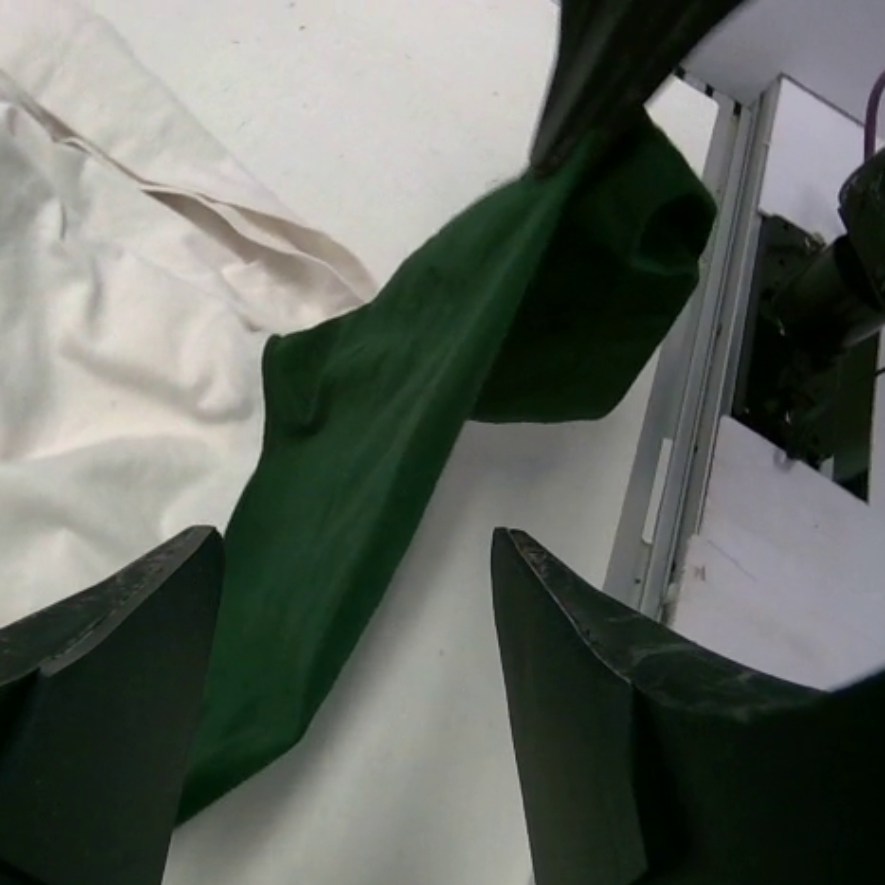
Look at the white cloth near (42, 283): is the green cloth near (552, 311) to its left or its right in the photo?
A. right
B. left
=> A
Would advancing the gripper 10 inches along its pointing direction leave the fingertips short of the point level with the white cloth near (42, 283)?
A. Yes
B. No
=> B
